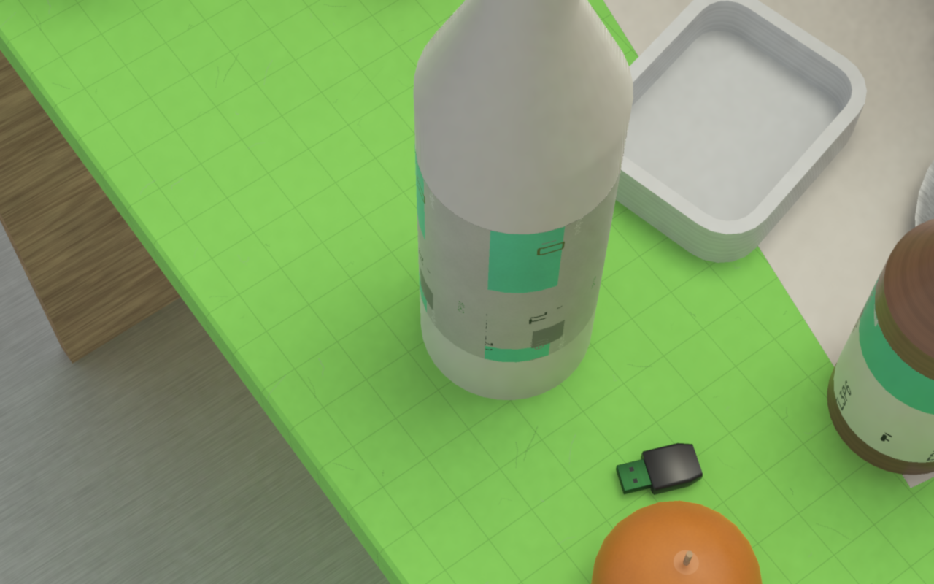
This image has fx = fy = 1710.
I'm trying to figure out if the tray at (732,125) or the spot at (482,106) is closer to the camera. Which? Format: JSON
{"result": "spot at (482,106)"}
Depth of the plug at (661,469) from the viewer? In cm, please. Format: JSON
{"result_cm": 71.6}
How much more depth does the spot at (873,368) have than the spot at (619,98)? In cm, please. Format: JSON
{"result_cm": 9.5}
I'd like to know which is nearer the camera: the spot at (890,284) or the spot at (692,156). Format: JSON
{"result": "spot at (890,284)"}
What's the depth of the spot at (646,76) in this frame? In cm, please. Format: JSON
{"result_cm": 79.1}
